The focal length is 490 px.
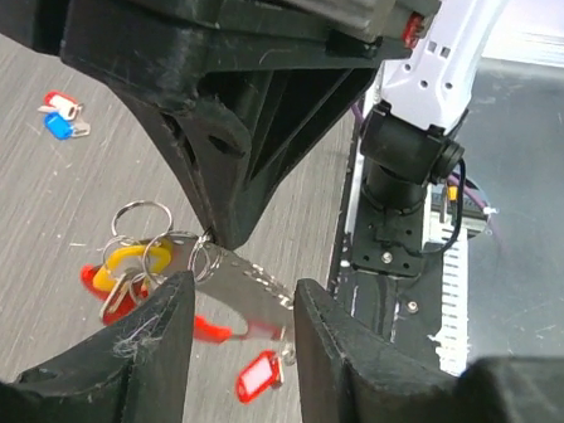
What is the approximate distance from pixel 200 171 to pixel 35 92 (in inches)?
23.57

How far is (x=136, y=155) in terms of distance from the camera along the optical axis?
57.7cm

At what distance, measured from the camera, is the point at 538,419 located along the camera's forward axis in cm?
3.4

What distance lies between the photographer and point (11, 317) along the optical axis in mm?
463

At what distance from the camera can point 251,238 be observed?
522mm

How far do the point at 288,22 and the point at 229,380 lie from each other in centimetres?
40.9

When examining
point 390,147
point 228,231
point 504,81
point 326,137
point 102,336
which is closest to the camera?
point 102,336

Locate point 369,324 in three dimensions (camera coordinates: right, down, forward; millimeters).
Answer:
(83, 108, 477)

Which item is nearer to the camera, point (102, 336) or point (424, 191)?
point (102, 336)

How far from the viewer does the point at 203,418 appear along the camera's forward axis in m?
0.423

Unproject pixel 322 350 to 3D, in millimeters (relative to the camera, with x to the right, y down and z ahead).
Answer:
(7, 25, 89)

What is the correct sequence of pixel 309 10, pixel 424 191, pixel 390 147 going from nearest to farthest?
pixel 309 10, pixel 390 147, pixel 424 191

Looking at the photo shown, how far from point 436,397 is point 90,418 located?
0.036 m

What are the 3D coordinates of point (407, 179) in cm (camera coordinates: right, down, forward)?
(11.5, -2.9, 46.5)

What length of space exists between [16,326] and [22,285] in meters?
0.045

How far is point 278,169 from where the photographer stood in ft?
0.549

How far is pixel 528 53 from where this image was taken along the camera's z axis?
687mm

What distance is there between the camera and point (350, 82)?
15.0cm

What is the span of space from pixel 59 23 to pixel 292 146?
9.6 centimetres

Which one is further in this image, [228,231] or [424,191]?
[424,191]

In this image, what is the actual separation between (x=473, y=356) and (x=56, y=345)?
0.393 m

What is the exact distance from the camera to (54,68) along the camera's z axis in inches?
25.67
